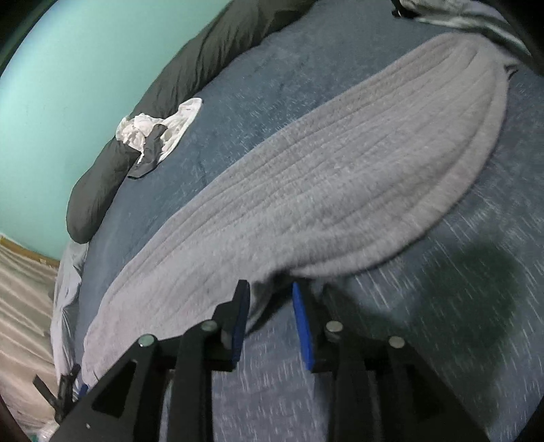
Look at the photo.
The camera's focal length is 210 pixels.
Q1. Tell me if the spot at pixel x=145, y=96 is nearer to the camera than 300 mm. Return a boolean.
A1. False

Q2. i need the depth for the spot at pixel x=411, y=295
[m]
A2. The camera is 0.103 m from the spot at pixel x=411, y=295.

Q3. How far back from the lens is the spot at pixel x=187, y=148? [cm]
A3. 42.6 cm or so.

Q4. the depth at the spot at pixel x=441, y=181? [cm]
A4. About 10.1 cm.

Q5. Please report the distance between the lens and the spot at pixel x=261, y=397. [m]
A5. 0.129 m, roughly.

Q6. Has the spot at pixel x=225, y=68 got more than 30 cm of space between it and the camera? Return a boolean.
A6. True

